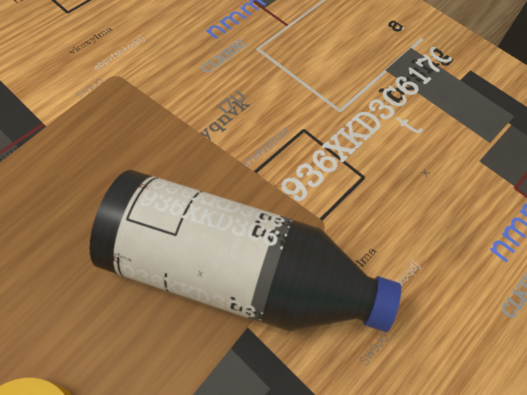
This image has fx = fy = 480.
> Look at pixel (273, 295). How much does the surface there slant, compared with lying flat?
44 degrees.
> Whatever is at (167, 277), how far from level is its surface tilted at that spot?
65 degrees.
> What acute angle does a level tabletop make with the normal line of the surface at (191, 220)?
88 degrees.
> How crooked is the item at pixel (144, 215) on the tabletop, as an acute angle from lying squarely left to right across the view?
18 degrees.
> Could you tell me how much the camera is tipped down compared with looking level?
62 degrees.
